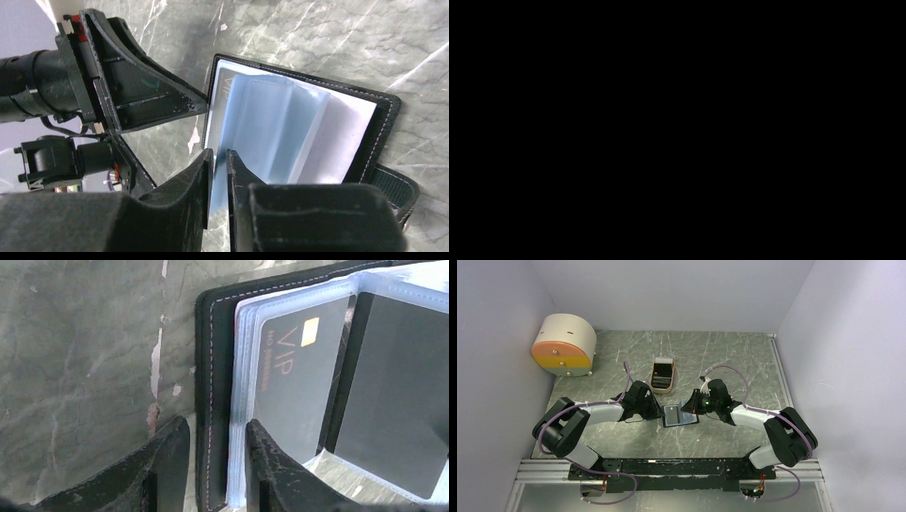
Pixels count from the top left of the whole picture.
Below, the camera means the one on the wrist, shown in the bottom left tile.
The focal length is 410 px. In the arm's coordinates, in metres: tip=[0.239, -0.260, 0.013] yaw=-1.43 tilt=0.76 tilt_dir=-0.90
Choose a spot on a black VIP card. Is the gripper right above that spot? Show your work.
Black VIP card: pixel (297, 374)
Where the gripper would land: (211, 420)
Gap right in the picture ≈ 0.039 m
Gap up in the picture ≈ 0.009 m
Picture right, in the arm's axes = (cos(yaw), sin(yaw)) = (cos(-1.43), sin(-1.43)) = (0.140, -0.990)
Picture up, in the arm's axes = (-sin(yaw), cos(yaw)) = (0.990, 0.140)
Move = gap right × picture right + gap up × picture up = 0.039 × (0.140, -0.990) + 0.009 × (0.990, 0.140) = (0.014, -0.037) m
New position = tip + move = (0.239, -0.260) + (0.014, -0.037) = (0.253, -0.297) m
Distance to move = √(0.014² + (-0.037)²) = 0.040 m
Lined up (within 0.02 m)? 0.040 ≥ 0.02, so no
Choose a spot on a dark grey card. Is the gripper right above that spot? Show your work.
Dark grey card: pixel (413, 393)
Where the gripper would land: (211, 420)
Gap right in the picture ≈ 0.080 m
Gap up in the picture ≈ -0.003 m
Picture right, in the arm's axes = (cos(yaw), sin(yaw)) = (cos(-1.43), sin(-1.43)) = (0.140, -0.990)
Picture up, in the arm's axes = (-sin(yaw), cos(yaw)) = (0.990, 0.140)
Move = gap right × picture right + gap up × picture up = 0.080 × (0.140, -0.990) + (-0.003) × (0.990, 0.140) = (0.008, -0.080) m
New position = tip + move = (0.239, -0.260) + (0.008, -0.080) = (0.247, -0.340) m
Distance to move = √(0.008² + (-0.080)²) = 0.080 m
Lined up (within 0.02 m)? 0.080 ≥ 0.02, so no
